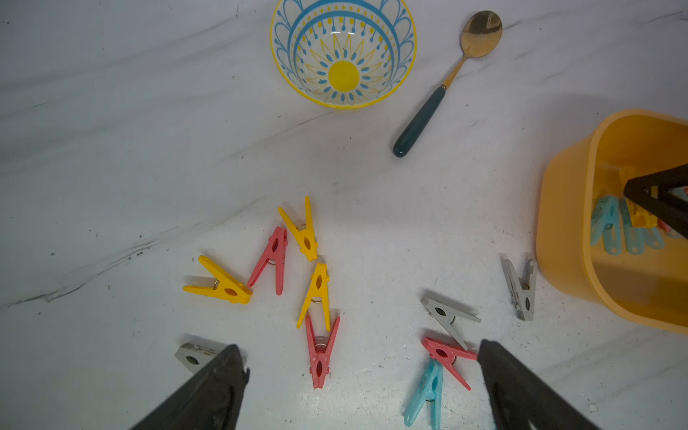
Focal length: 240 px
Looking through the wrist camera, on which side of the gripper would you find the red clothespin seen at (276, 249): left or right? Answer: Left.
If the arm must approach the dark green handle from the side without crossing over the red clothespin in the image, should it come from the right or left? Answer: Right.
